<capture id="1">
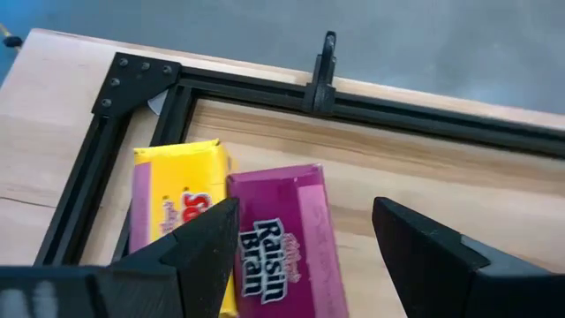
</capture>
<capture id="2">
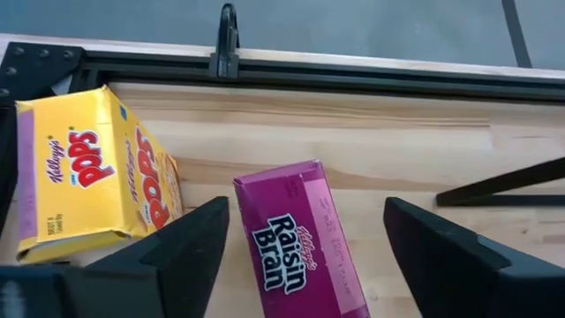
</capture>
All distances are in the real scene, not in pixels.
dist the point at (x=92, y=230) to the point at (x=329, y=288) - 9.8 cm.
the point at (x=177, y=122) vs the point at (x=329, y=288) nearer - The point at (x=329, y=288).
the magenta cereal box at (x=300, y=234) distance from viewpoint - 12.0 cm.
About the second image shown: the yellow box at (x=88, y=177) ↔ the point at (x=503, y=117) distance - 35.3 cm.
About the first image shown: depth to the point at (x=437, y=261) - 7.0 cm.
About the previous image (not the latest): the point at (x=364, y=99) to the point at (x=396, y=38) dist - 126.7 cm.
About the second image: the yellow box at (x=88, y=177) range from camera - 11.8 cm.
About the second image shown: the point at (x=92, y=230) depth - 11.2 cm.
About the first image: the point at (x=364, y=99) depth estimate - 24.2 cm.
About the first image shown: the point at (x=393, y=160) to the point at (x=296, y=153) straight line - 8.4 cm.
